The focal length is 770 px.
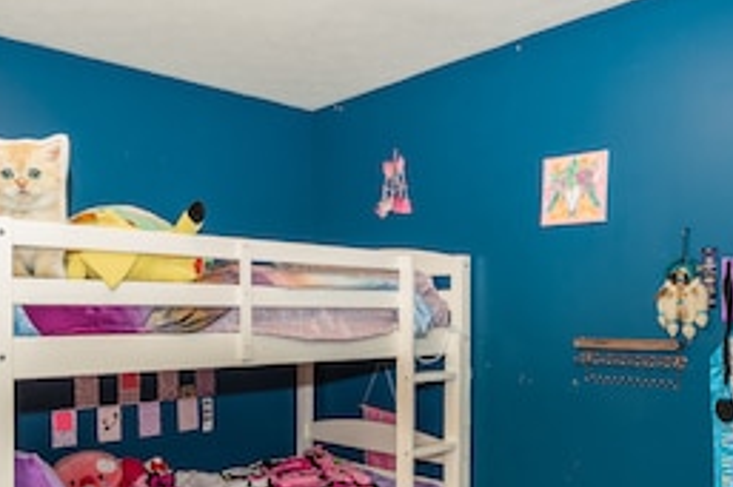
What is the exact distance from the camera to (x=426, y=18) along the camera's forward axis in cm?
308

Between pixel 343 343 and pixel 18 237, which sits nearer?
pixel 18 237

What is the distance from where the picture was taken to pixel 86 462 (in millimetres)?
2860

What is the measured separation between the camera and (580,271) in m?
3.03

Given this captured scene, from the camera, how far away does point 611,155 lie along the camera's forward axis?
3.00m

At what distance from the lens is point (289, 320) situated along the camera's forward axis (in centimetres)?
256

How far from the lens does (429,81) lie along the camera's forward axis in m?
3.64

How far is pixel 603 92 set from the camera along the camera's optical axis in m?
3.04

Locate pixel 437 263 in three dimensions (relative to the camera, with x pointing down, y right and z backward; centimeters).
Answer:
(10, 28, -322)

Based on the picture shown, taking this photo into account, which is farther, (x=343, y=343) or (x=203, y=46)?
(x=203, y=46)

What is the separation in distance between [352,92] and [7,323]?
8.03 ft

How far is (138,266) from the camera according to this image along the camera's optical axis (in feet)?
7.16

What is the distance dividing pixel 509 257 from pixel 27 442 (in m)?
2.10

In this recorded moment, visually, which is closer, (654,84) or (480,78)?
(654,84)

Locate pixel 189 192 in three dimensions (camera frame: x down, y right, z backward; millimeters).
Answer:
(-222, -844, -3618)

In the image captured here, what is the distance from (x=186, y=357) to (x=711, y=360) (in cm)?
172

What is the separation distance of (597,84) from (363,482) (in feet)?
5.82

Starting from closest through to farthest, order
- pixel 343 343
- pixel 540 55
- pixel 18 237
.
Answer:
pixel 18 237, pixel 343 343, pixel 540 55

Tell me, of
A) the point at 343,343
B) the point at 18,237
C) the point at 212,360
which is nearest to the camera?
the point at 18,237

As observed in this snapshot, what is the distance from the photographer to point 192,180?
3636 millimetres

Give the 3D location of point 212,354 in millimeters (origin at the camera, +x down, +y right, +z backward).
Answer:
(348, -480, -2298)

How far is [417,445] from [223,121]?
1825 millimetres

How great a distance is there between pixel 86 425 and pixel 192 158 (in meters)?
1.35
